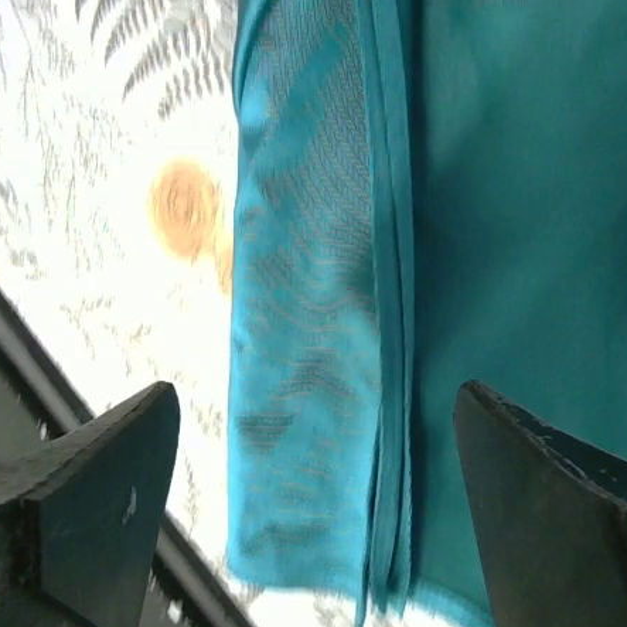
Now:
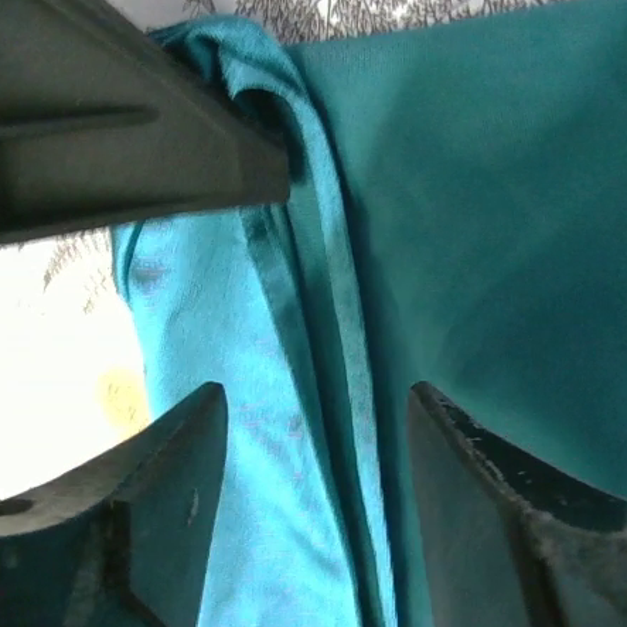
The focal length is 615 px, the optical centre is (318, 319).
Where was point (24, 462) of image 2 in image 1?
[62, 281]
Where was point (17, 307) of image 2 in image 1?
[92, 118]
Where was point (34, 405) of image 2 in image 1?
[86, 218]
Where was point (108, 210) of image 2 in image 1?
moved
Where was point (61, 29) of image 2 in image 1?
out of view
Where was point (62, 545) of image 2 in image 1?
on the gripper
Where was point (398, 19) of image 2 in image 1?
out of view
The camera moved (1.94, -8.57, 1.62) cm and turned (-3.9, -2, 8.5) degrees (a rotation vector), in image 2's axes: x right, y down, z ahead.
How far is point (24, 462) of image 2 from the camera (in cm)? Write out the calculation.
Match in image 1: (62, 281)
Lens distortion: small
Without the rotation = (62, 281) rotated by (3.9, 2, -8.5) degrees = (80, 276)
Parallax in y = 276 - 462 = -186 px
Pixels from centre = 276 - 319 = -43 px
Depth = (focal length * move down - pixels from centre * move ahead) / parallax = (615 * (-8.57) - (-43) * 1.62) / (-186) = (-5270.55 - (-69.66)) / (-186) = -5200.89 / (-186) = 28.0 cm
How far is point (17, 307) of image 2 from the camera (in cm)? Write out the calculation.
Match in image 1: (92, 118)
Lens distortion: small
Without the rotation = (92, 118) rotated by (3.9, 2, -8.5) degrees = (81, 108)
Parallax in y = 108 - 307 = -199 px
Pixels from centre = 108 - 319 = -211 px
Depth = (focal length * move down - pixels from centre * move ahead) / parallax = (615 * (-8.57) - (-211) * 1.62) / (-199) = (-5270.55 - (-341.82)) / (-199) = -4928.73 / (-199) = 24.8 cm
